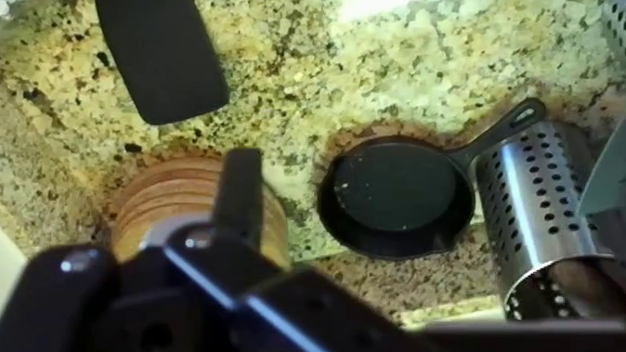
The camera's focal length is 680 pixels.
**Question:** The small black pan @ x=397, y=193 and point x=496, y=31: which is further from the camera?
**Answer:** The small black pan @ x=397, y=193 is more distant.

**Question:** Judging by depth only, is point x=304, y=305 nearer to the viewer than point x=298, y=258?
**Answer:** yes

**Question:** How much distance separates the camera from the black spatula @ x=160, y=35?
**Answer:** Looks like 24.3 inches.

**Question:** Distance of point x=71, y=311 from the lens?
**Answer:** I'd estimate 3.9 inches.

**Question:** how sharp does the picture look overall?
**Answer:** a bit soft and blurry

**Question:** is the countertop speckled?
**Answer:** yes, it's speckled

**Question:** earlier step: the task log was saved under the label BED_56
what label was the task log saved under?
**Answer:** BED_56

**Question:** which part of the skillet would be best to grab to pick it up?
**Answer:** handle

